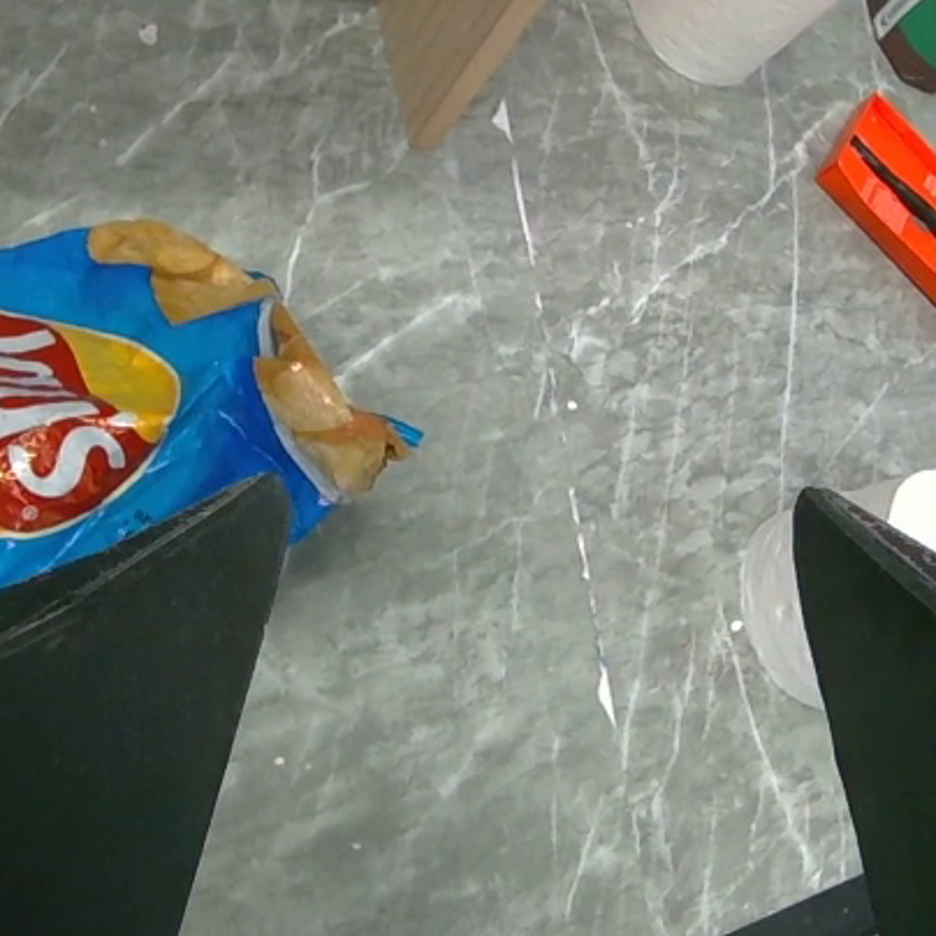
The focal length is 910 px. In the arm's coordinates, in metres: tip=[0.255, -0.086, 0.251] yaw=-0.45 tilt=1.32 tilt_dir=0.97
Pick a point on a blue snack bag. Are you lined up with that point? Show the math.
Blue snack bag: at (42, 399)
Where the gripper would land, going straight down: (229, 654)
Error right in the picture ≈ -0.078 m
Error up in the picture ≈ 0.058 m
Picture right, in the arm's axes = (cos(yaw), sin(yaw)) = (cos(-0.45), sin(-0.45)) = (0.900, -0.435)
Picture up, in the arm's axes = (-sin(yaw), cos(yaw)) = (0.435, 0.900)
Move = error right × picture right + error up × picture up = -0.078 × (0.900, -0.435) + 0.058 × (0.435, 0.900) = (-0.045, 0.086) m
Goal = tip + move = (0.255, -0.086) + (-0.045, 0.086) = (0.210, 0.000) m
Length of the move = √((-0.045)² + 0.086²) = 0.097 m
Lined up (within 0.02 m)? 0.097 ≥ 0.02, so no
